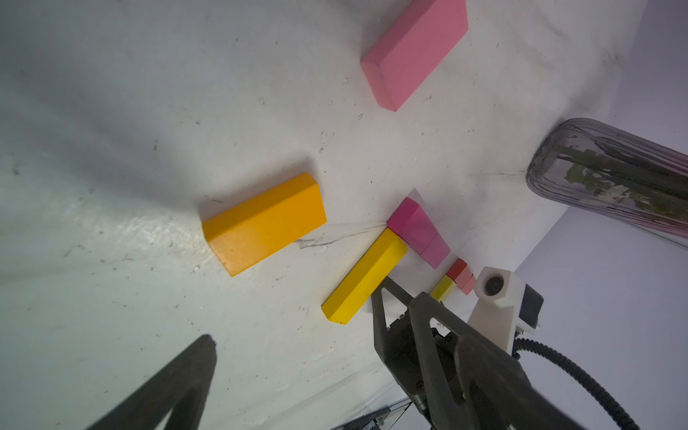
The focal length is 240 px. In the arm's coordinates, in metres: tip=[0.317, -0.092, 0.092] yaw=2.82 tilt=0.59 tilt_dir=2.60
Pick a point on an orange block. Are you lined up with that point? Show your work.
Orange block: pixel (264, 222)
Going straight down, the gripper lands at: (280, 254)
Gap right in the picture ≈ -0.006 m
Gap up in the picture ≈ 0.023 m
Picture right, in the arm's axes = (cos(yaw), sin(yaw)) = (cos(2.82), sin(2.82)) = (-0.949, 0.316)
Picture up, in the arm's axes = (-sin(yaw), cos(yaw)) = (-0.316, -0.949)
Move = gap right * picture right + gap up * picture up = -0.006 * (-0.949, 0.316) + 0.023 * (-0.316, -0.949) = (-0.002, -0.024) m
New position = tip + move = (0.317, -0.092) + (-0.002, -0.024) = (0.315, -0.116) m
Distance to move = sqrt((-0.002)^2 + (-0.024)^2) = 0.024 m
Lined up (within 0.02 m)? 0.024 >= 0.02, so no
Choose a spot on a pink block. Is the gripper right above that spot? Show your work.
Pink block: pixel (412, 48)
Going straight down, the gripper lands at: (280, 254)
Gap right in the picture ≈ 0.080 m
Gap up in the picture ≈ 0.091 m
Picture right, in the arm's axes = (cos(yaw), sin(yaw)) = (cos(2.82), sin(2.82)) = (-0.949, 0.316)
Picture up, in the arm's axes = (-sin(yaw), cos(yaw)) = (-0.316, -0.949)
Move = gap right * picture right + gap up * picture up = 0.080 * (-0.949, 0.316) + 0.091 * (-0.316, -0.949) = (-0.105, -0.061) m
New position = tip + move = (0.317, -0.092) + (-0.105, -0.061) = (0.212, -0.153) m
Distance to move = sqrt((-0.105)^2 + (-0.061)^2) = 0.121 m
Lined up (within 0.02 m)? 0.121 >= 0.02, so no
